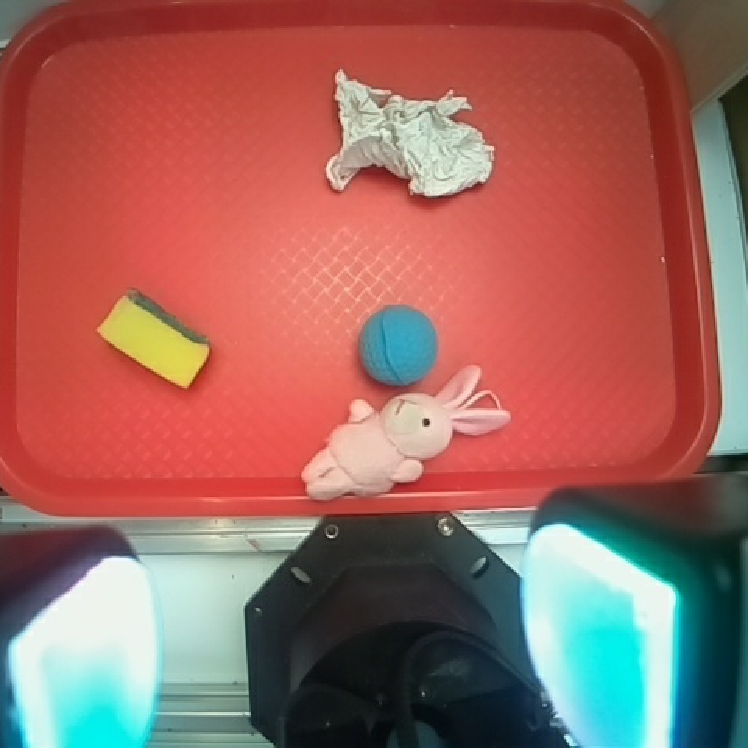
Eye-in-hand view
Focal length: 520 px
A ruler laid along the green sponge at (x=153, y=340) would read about 5.5cm.
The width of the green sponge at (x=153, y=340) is 3.0cm.
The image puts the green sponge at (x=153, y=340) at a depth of 25.6cm.
